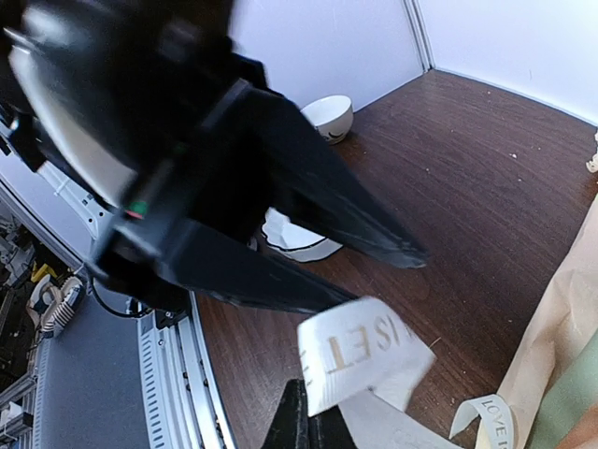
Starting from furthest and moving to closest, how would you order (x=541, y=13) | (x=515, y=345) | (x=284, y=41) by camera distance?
(x=284, y=41), (x=541, y=13), (x=515, y=345)

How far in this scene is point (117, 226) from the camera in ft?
0.31

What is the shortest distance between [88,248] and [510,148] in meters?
0.87

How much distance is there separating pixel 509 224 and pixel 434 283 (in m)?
0.12

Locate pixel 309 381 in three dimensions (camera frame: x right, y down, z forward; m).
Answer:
(0.002, 0.043, 0.078)

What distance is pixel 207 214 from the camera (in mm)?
101

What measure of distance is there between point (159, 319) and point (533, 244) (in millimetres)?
542

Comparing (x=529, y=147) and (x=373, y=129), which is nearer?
(x=529, y=147)

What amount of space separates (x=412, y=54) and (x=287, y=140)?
2.591 feet

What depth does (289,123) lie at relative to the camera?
4.18 inches

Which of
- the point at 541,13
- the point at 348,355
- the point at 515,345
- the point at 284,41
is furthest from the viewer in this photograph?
the point at 284,41

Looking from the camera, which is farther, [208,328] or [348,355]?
[208,328]

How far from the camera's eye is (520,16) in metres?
0.40

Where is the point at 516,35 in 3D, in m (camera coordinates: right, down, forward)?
(0.404, -0.356, 0.433)

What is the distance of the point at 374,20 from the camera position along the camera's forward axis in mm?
630

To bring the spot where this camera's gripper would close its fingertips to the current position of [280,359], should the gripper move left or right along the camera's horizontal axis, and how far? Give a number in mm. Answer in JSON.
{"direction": "left", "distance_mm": 28}

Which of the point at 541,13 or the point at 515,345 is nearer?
the point at 515,345

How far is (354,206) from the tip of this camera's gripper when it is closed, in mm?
63

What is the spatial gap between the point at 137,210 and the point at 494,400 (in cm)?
25.5

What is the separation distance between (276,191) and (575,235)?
1.201 feet

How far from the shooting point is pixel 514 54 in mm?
467

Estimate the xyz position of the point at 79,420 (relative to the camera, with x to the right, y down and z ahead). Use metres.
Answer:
(-0.382, 0.338, 0.372)

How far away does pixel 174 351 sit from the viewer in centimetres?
41.0

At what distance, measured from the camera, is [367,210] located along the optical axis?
0.349ft

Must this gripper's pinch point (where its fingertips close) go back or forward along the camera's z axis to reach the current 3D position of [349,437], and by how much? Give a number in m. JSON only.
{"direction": "back", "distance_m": 0.032}

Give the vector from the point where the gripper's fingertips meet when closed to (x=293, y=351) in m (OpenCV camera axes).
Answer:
(-0.013, 0.094, 0.255)

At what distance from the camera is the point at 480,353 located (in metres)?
0.26
